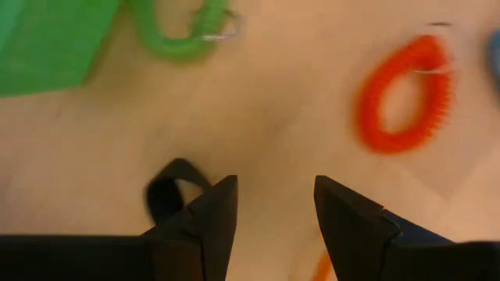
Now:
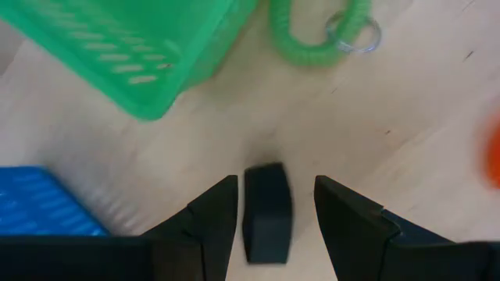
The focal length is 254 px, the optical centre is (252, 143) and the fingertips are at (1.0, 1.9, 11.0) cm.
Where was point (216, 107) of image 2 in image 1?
[98, 110]
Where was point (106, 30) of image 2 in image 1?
out of view
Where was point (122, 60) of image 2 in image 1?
out of view
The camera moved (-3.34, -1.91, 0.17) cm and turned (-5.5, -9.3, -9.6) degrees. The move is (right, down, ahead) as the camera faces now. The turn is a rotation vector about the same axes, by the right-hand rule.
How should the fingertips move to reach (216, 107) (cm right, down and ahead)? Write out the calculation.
Match in image 1: (98, 110)
Lens distortion: small
With the camera's turn undone = (98, 110) rotated by (5.5, 9.3, 9.6) degrees = (156, 68)
Disparity in x = 156 - 216 = -60 px
Pixels from centre = 156 - 252 = -96 px
Depth = (focal length * move right - pixels from centre * move ahead) / disparity = (254 * (-3.34) - (-96) * 0.17) / (-60) = (-848.36 - (-16.32)) / (-60) = -832.04 / (-60) = 13.9 cm
Right of the camera = (x - centre x) * depth / focal length = (216 - 252) * 13.9 / 254 = -2.0 cm
Down from the camera = (y - centre y) * depth / focal length = (107 - 143) * 13.9 / 254 = -2.0 cm
From the fingertips = (right, down, depth) - fingertips = (-2.0, -2.0, 13.9) - (1.0, 1.9, 11.0) = (-3.0, -3.9, 2.9) cm
Between the fingers? no
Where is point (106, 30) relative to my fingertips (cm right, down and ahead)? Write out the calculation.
Match in image 1: out of view, so can't triangulate
Depth ≈ 11.2 cm
Right of the camera = (x - centre x) * depth / focal length = (106 - 252) * 11.2 / 254 = -6.4 cm
Down from the camera = (y - centre y) * depth / focal length = (30 - 143) * 11.2 / 254 = -5.0 cm
From the fingertips = (right, down, depth) - fingertips = (-6.4, -5.0, 11.2) - (1.0, 1.9, 11.0) = (-7.4, -6.9, 0.2) cm
Between the fingers? no
